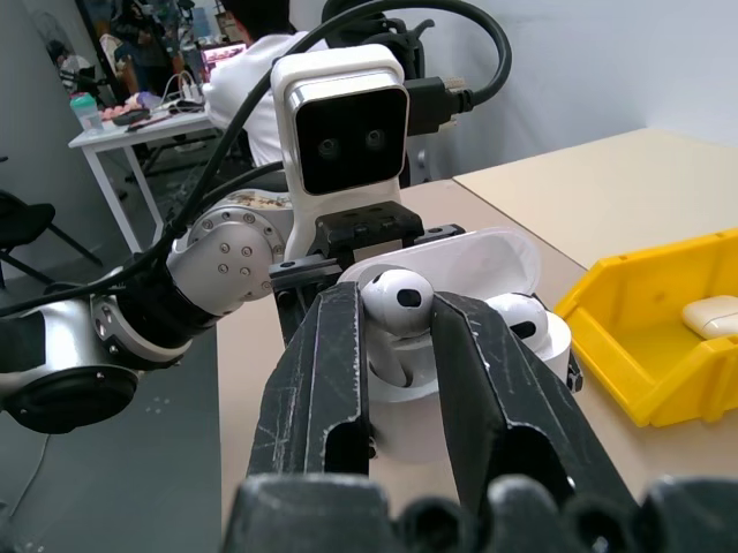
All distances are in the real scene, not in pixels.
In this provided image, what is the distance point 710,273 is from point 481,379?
417 mm

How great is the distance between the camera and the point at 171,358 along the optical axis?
302mm

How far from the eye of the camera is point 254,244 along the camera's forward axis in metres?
0.250

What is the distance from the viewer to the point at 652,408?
0.290m

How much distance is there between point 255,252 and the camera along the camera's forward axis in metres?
0.252

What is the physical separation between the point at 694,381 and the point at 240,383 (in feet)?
1.130

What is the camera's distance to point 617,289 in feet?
1.206

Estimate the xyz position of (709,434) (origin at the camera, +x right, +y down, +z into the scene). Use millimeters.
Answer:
(224, 103, 293)

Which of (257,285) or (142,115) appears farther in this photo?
(142,115)

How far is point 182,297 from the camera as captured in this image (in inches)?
10.50

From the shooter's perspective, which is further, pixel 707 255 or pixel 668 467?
pixel 707 255

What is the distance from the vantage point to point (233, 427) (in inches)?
14.37

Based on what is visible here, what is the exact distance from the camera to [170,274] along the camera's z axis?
262mm

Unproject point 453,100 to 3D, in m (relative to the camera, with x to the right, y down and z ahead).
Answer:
(0.036, -0.070, 0.181)

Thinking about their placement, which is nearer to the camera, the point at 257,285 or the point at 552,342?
the point at 552,342

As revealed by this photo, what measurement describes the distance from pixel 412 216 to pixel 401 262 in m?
0.053

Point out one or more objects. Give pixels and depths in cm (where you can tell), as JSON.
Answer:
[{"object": "cluttered white desk", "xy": [138, 128], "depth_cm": 159.0}, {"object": "earbud", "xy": [396, 302], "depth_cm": 9.5}, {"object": "seated person", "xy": [270, 52]}, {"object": "case", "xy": [413, 424], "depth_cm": 11.3}]
